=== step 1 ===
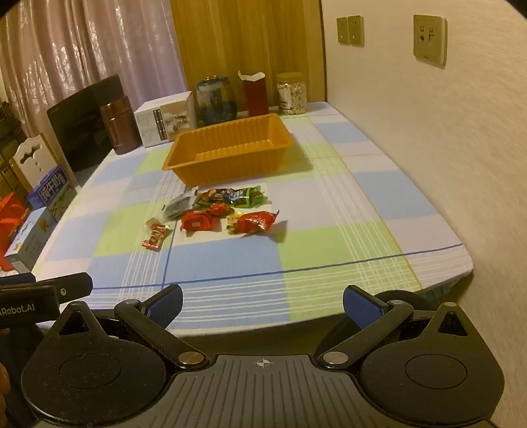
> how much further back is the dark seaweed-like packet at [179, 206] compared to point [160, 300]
~12.6 inches
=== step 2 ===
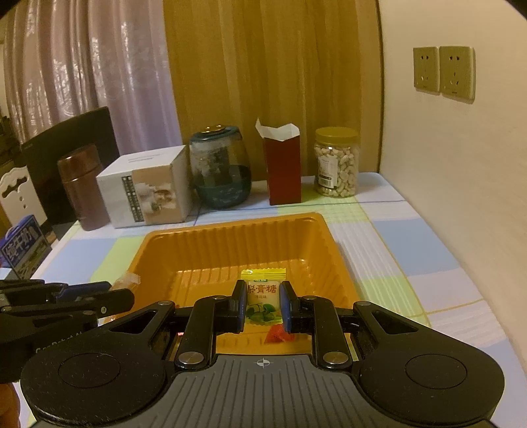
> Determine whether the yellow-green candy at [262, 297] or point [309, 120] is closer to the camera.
The yellow-green candy at [262, 297]
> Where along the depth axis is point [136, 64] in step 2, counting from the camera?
~42.3 inches
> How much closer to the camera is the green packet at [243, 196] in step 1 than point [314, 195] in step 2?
4.2 inches
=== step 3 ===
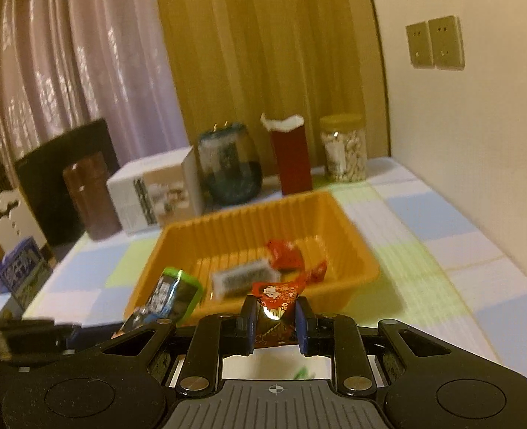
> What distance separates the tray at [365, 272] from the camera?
~9.8 inches
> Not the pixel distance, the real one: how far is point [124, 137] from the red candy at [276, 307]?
~64.8 inches
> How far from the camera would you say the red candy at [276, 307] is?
~5.2 inches
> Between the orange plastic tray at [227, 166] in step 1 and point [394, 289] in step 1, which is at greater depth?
The orange plastic tray at [227, 166] in step 1
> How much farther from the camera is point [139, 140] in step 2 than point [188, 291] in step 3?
44.9 inches
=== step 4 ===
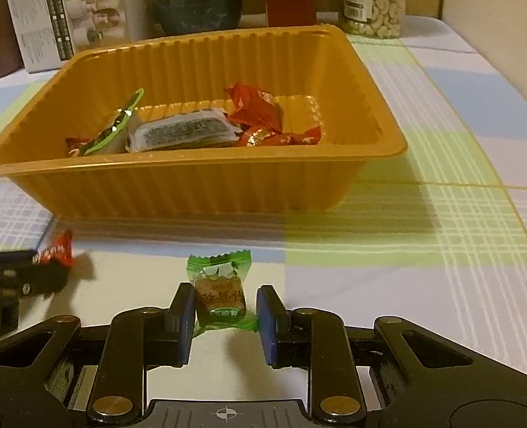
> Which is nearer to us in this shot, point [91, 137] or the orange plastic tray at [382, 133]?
The orange plastic tray at [382, 133]
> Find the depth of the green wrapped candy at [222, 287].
~5.6 inches
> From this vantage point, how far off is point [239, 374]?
~7.0 inches
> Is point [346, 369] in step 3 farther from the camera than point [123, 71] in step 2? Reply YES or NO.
NO
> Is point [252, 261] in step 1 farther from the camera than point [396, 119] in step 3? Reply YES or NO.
NO
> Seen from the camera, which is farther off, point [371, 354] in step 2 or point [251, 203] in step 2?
Point [251, 203] in step 2
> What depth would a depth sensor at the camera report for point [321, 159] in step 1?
~20.9 inches
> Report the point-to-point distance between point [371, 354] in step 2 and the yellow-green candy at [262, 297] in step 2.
~3.2 inches
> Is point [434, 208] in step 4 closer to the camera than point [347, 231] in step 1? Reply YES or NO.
YES
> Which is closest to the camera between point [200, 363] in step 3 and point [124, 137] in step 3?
Point [200, 363] in step 3
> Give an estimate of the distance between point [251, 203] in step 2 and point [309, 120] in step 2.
~9.6 inches
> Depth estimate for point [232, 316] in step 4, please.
~5.3 inches
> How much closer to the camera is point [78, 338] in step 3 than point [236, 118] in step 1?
25.8 inches
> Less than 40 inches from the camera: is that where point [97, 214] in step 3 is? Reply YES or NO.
YES
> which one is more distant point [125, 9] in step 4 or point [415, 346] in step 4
Point [125, 9] in step 4
